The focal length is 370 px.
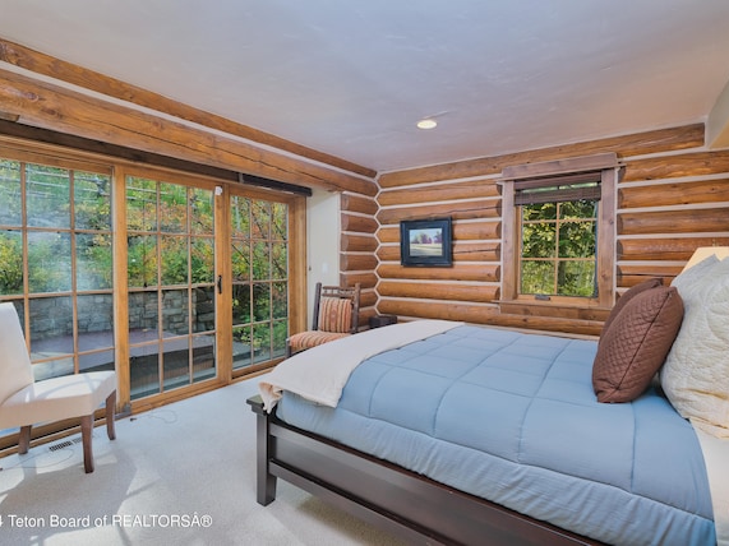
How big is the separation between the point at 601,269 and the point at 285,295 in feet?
11.3

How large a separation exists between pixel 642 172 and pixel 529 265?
1280 mm

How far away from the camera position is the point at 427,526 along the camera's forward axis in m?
1.54

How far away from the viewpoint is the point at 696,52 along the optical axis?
2078mm

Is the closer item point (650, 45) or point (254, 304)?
point (650, 45)

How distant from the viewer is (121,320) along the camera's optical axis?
309cm

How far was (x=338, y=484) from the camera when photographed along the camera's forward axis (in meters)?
1.79

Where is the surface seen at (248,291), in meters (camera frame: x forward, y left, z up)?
(4.17, 1.31, -0.21)

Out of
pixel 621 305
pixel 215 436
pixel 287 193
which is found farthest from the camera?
pixel 287 193

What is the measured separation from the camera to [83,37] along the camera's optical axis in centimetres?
195

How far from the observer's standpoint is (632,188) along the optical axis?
336cm

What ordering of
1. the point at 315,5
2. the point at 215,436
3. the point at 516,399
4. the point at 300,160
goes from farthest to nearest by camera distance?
the point at 300,160 → the point at 215,436 → the point at 315,5 → the point at 516,399

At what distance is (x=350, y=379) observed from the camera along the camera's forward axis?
5.96 ft

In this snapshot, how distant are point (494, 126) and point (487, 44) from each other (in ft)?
4.24

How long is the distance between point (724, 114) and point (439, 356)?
257cm

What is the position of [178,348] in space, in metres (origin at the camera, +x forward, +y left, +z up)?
(3.53, 1.77, -0.72)

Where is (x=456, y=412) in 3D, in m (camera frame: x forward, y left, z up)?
(1.49, -0.37, -0.56)

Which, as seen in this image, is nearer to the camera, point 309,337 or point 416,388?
point 416,388

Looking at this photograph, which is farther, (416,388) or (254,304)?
(254,304)

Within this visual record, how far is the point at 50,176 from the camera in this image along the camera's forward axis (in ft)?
9.05

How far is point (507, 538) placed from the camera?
1.35m

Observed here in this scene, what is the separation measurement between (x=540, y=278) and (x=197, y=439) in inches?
139

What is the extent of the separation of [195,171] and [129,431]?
2264mm
